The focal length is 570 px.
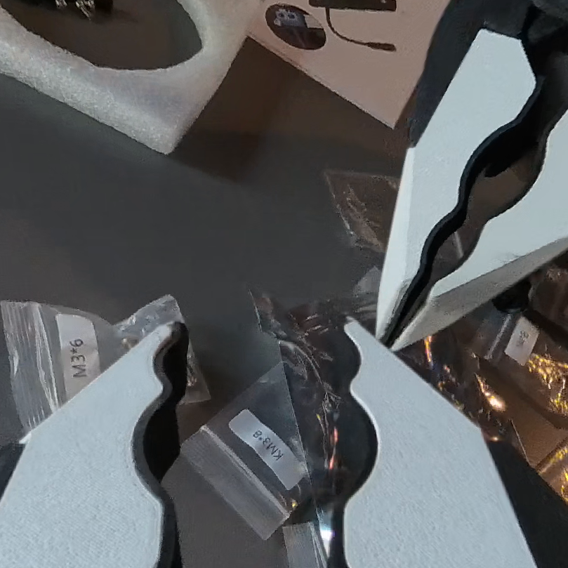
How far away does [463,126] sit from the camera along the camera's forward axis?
193 mm

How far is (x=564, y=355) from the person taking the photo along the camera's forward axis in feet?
0.863

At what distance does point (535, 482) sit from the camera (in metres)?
0.083

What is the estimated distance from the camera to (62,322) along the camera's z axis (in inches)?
6.53

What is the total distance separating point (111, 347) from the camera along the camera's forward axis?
172mm

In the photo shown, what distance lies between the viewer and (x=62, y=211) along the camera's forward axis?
0.682 feet

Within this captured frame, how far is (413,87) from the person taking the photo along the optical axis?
34.5cm
